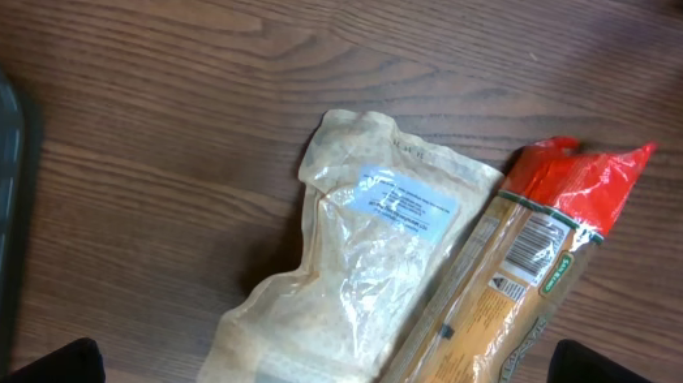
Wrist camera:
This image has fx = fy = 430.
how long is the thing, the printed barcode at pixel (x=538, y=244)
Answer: 42 millimeters
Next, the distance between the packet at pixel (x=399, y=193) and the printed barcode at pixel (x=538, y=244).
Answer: 94 millimeters
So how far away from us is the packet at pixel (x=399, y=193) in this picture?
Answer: 286 millimeters
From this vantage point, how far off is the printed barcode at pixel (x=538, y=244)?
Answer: 270 millimeters
